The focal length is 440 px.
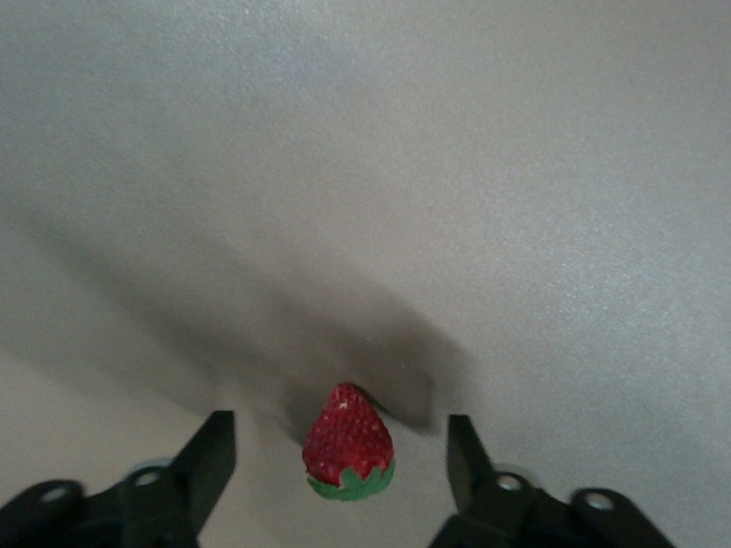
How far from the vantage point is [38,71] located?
14.2 centimetres

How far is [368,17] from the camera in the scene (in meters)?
0.13

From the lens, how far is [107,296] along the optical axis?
0.514 feet

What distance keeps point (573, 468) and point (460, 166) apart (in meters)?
0.12

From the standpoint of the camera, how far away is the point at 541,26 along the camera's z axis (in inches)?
5.14

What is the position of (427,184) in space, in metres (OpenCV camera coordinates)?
(0.019, -0.030, 0.142)

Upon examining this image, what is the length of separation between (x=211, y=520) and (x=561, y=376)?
145mm

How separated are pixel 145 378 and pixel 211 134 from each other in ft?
0.30

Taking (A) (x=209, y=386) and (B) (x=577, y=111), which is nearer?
(B) (x=577, y=111)

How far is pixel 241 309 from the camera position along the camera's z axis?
0.15 metres

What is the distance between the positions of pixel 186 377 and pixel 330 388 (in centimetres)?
5.3

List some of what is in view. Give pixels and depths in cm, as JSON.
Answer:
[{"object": "strawberry", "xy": [348, 457], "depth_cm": 13.3}]

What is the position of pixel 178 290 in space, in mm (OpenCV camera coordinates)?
(-67, 4, 155)

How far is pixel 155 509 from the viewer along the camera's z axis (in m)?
0.09

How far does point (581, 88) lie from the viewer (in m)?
0.13

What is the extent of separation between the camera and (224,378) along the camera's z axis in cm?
16.1
